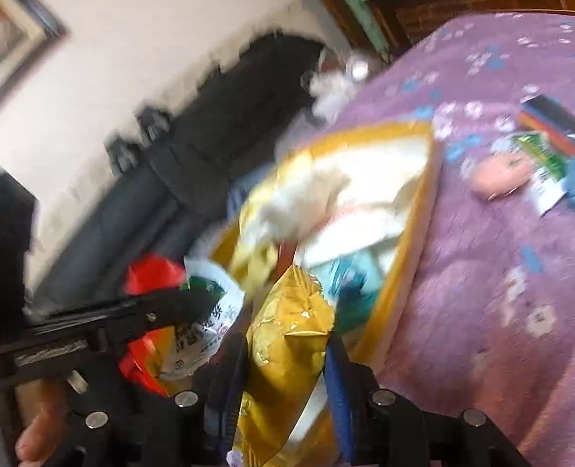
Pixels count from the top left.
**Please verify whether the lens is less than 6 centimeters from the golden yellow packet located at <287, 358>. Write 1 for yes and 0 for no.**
0

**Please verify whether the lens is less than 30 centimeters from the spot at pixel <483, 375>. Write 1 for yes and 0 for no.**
1

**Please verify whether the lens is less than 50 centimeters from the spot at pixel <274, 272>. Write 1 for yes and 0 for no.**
1

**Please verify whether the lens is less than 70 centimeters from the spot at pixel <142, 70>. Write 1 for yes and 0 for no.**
0

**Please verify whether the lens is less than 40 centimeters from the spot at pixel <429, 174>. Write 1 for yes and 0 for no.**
1

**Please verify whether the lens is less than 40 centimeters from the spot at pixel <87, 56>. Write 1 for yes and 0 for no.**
0

